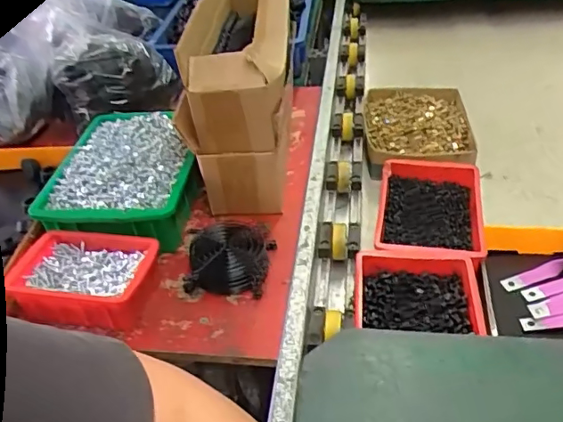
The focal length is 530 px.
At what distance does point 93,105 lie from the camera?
82.3 cm

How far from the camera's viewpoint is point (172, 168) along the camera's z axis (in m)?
0.671

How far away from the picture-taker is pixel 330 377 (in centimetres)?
48.5

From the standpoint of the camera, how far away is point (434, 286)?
0.612 meters

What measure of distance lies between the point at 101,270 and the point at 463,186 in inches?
19.54

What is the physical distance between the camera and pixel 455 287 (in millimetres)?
603

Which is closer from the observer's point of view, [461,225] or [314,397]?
[314,397]

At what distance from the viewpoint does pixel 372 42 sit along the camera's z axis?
3.834ft

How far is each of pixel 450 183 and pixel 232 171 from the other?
319 millimetres

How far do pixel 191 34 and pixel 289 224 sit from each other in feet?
1.314

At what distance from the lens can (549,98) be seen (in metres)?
1.013

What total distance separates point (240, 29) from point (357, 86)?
0.294 m

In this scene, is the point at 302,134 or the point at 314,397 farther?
the point at 302,134

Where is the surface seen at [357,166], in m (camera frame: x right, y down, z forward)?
(0.114, -0.066, 0.796)

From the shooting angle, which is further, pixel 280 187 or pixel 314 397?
pixel 280 187

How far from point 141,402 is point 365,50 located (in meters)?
0.931

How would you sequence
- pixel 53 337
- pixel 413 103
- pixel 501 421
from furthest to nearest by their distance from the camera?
pixel 413 103, pixel 501 421, pixel 53 337

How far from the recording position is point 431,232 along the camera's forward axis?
0.711 meters

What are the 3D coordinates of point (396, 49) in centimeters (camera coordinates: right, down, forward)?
(24.8, -34.8, 114.9)

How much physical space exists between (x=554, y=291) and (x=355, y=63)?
628 mm

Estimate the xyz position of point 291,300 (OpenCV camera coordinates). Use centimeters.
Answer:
(1.1, 9.5, 56.5)

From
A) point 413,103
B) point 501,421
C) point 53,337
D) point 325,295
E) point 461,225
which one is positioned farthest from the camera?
point 413,103

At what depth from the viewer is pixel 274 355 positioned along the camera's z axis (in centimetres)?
52.4
